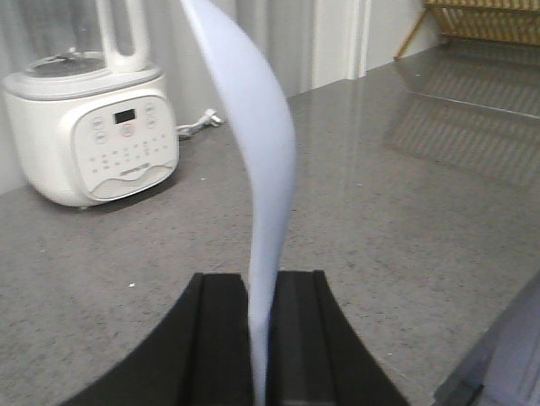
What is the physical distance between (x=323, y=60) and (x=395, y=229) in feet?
2.097

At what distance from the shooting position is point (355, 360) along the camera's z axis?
0.084 m

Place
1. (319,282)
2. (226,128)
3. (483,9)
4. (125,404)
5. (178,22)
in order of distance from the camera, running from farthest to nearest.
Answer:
(483,9) > (226,128) > (178,22) > (319,282) > (125,404)

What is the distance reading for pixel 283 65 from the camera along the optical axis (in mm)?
1036

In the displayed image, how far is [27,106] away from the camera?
54.9cm

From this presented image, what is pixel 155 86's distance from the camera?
0.609 metres

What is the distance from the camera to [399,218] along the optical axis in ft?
1.976

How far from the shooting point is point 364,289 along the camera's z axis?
0.484m

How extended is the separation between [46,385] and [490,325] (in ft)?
1.337

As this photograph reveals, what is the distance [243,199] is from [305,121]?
13.13 inches

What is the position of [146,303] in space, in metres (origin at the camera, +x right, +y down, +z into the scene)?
(-0.129, 0.106, 0.474)

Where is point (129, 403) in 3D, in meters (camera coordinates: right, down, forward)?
(-0.020, 0.029, 0.065)

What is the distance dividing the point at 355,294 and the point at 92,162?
0.363 meters

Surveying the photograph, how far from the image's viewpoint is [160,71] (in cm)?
62.9

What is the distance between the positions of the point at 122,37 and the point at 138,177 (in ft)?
0.635

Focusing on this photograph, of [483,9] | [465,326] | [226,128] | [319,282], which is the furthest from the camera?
[483,9]

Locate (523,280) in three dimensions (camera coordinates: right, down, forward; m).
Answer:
(0.271, 0.083, 0.495)

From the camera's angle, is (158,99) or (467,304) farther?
(158,99)

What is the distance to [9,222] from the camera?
2.016 feet

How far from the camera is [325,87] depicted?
1107 millimetres

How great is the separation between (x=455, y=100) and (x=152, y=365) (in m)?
1.049

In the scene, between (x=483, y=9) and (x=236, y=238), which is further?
(x=483, y=9)

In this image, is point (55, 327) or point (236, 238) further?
point (236, 238)
